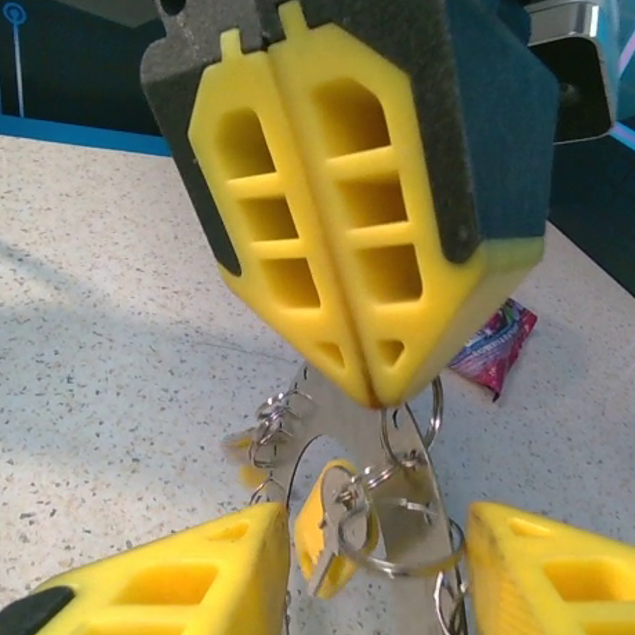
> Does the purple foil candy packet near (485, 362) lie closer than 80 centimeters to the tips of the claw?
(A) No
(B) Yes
(B) Yes
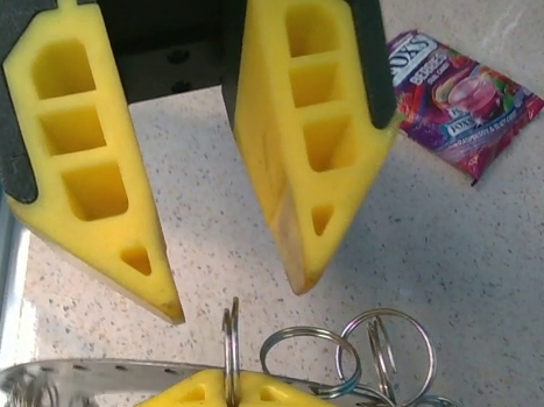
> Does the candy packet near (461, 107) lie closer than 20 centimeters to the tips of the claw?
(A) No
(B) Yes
(A) No
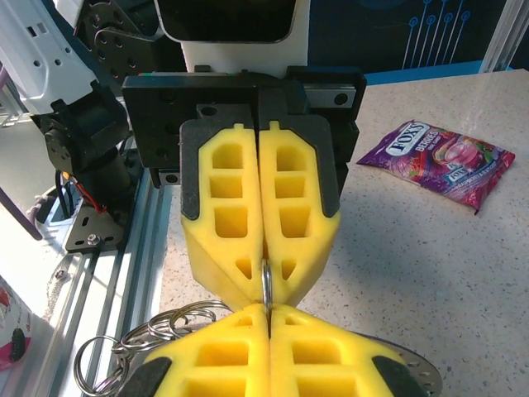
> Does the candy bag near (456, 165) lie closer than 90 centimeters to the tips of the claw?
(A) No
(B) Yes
(B) Yes
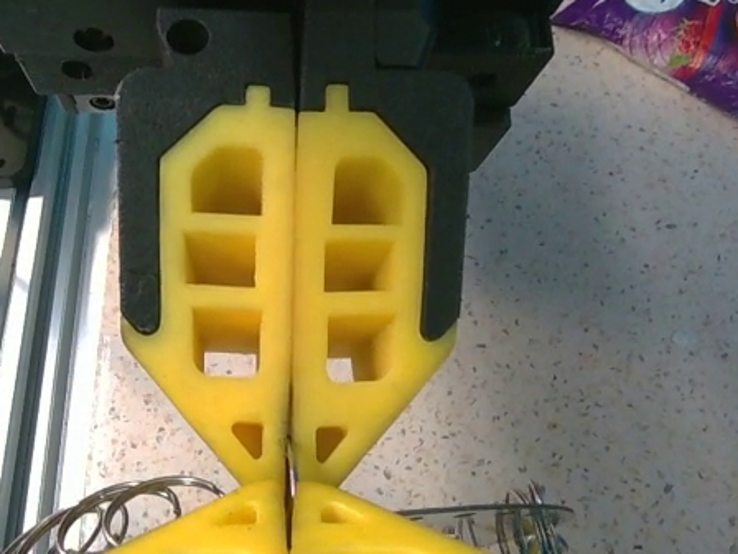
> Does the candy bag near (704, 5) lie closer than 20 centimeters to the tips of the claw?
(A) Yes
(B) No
(B) No
